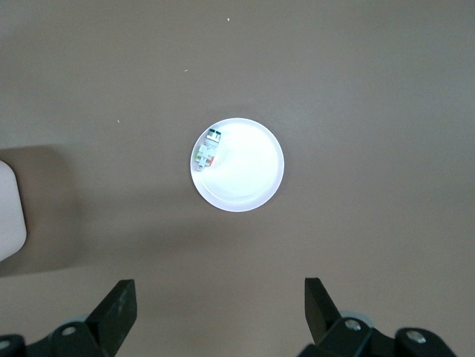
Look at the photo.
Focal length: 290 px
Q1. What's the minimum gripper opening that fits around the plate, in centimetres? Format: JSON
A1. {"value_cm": 18.5}

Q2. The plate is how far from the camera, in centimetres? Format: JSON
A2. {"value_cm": 58.3}

